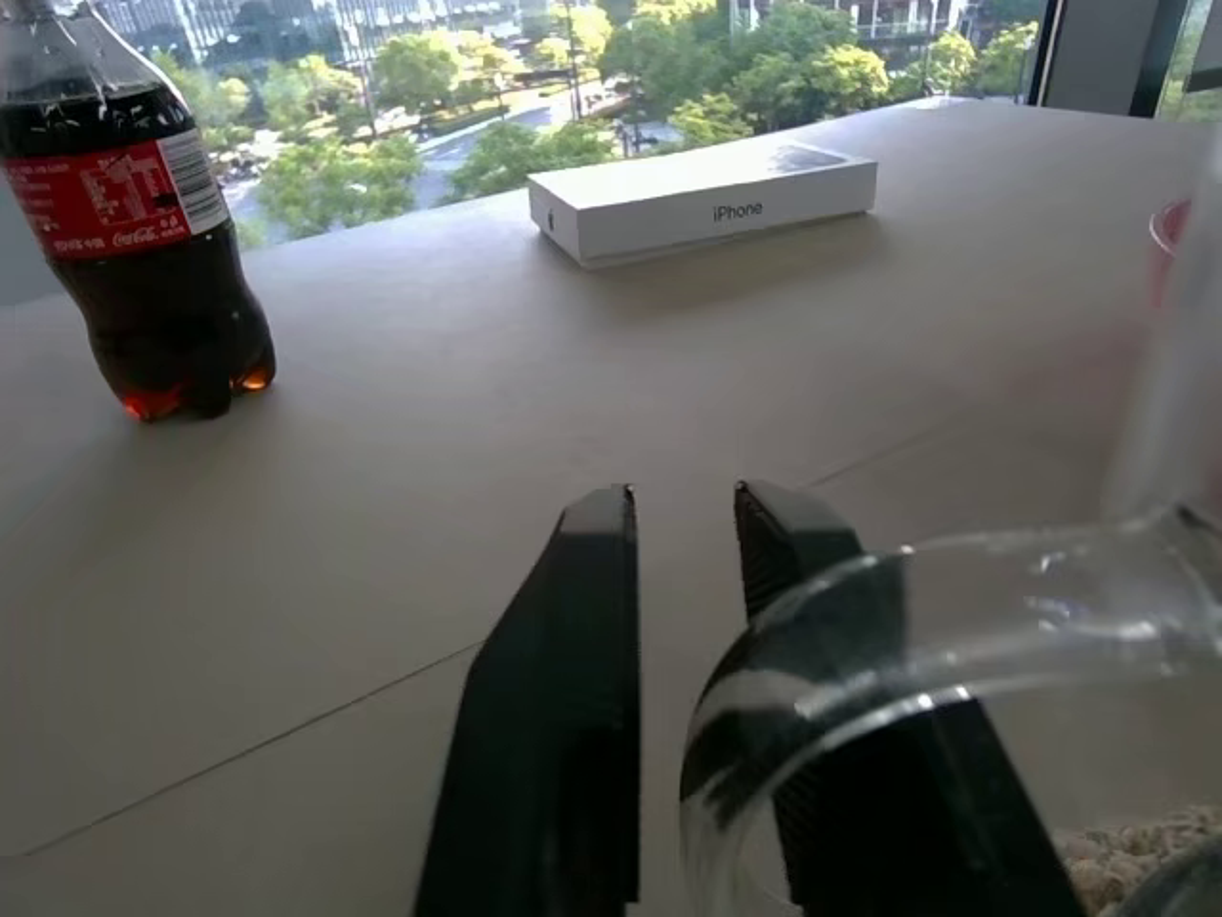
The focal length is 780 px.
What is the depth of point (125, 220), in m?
0.233
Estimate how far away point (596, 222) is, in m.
0.382
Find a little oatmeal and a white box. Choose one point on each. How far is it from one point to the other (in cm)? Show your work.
Little oatmeal: pixel (1146, 862), depth ≈ 12.1 cm
White box: pixel (701, 191), depth ≈ 39.3 cm
Gap in the image plane ≈ 20.0 cm
Depth gap = 39.3 − 12.1 = 27.2 cm
Distance = √(gap in the image plane² + depth gap²) = √(20.0² + 27.2²) = 33.8 cm
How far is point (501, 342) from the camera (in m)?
0.324
